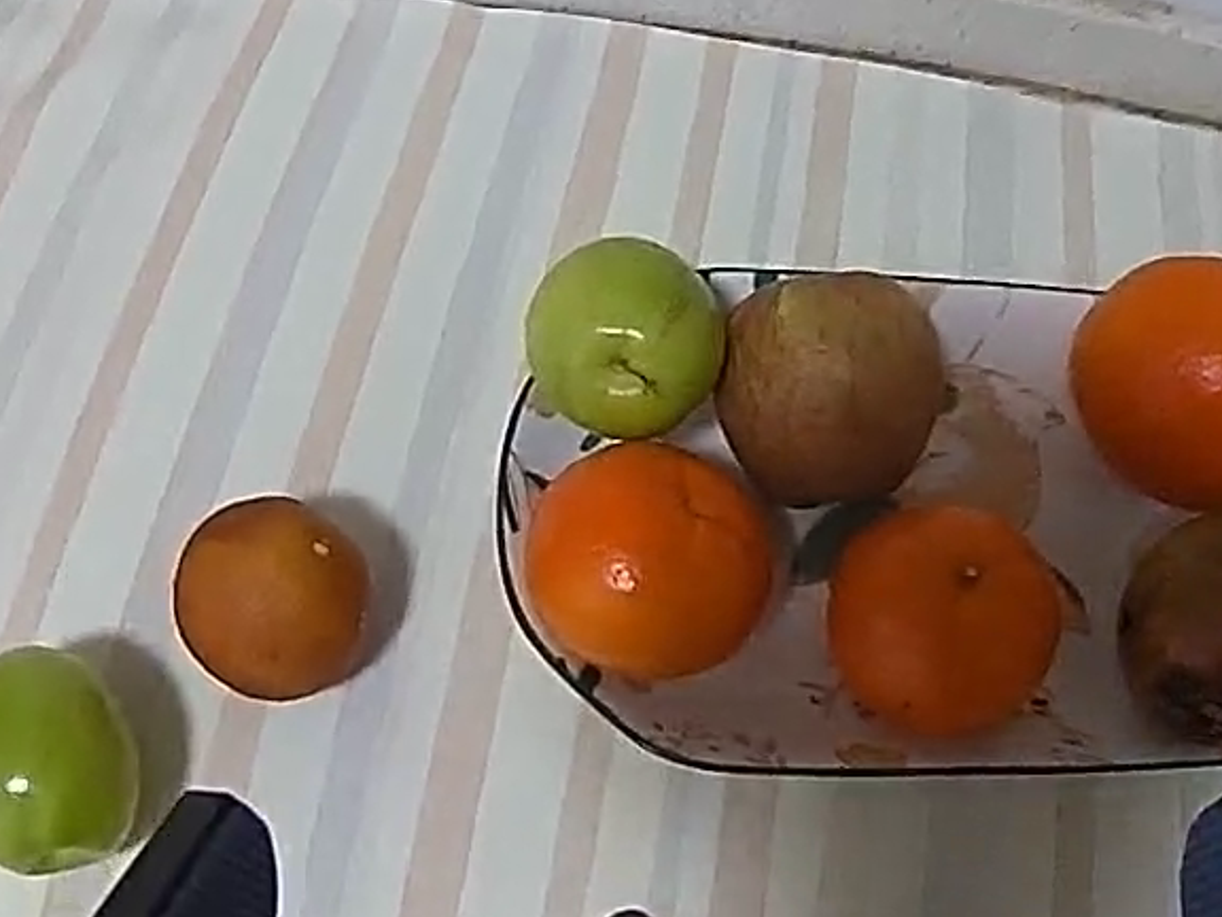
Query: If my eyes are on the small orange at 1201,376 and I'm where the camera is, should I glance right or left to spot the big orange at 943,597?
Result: Left.
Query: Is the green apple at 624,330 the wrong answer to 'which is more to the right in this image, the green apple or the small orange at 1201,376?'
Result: Yes.
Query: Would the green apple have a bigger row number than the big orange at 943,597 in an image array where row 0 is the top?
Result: No.
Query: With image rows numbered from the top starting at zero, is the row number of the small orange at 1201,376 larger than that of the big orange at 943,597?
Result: No.
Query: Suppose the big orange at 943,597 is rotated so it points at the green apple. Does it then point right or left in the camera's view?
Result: Left.
